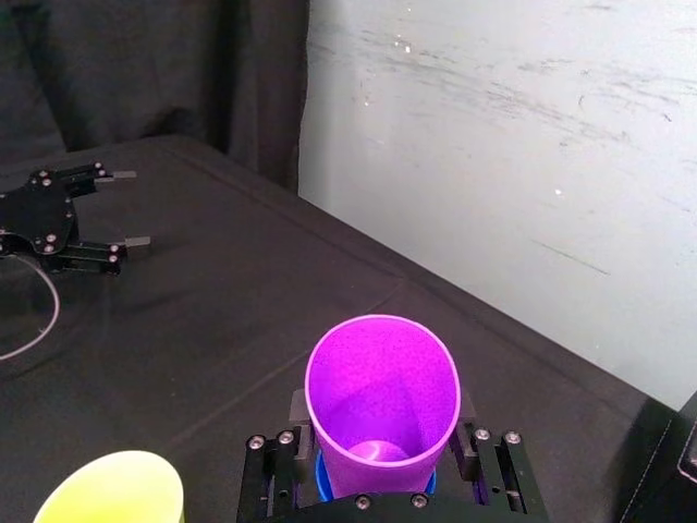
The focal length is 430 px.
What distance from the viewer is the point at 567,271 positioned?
65.8cm

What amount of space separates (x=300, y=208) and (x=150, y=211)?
201 mm

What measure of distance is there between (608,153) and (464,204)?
241 millimetres

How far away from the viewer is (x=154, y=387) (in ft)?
1.15

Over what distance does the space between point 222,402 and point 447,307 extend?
9.61 inches

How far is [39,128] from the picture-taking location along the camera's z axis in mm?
671

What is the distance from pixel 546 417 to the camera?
35.6cm

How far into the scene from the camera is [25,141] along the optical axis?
0.67m

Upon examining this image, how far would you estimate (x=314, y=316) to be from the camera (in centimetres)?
43.6

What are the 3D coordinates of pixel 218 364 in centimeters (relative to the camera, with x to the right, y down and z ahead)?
(-11.8, 8.5, 37.7)

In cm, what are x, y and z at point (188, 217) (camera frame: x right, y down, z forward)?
(-21.9, -6.8, 57.3)

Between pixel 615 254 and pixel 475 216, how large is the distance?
0.23 meters

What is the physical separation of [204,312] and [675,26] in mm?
593

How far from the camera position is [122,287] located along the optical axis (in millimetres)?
450

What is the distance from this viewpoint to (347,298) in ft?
1.52

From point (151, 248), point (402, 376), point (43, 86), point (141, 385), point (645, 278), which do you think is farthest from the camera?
point (43, 86)

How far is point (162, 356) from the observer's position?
37.8cm

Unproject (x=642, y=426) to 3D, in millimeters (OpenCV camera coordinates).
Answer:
(242, 132, 355)

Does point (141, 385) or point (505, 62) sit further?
point (505, 62)

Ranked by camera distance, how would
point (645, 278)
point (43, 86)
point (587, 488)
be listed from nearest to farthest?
point (587, 488) → point (645, 278) → point (43, 86)

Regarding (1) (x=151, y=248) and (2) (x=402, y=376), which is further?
(1) (x=151, y=248)

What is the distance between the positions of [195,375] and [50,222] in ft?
0.54

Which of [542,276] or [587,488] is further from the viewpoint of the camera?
[542,276]
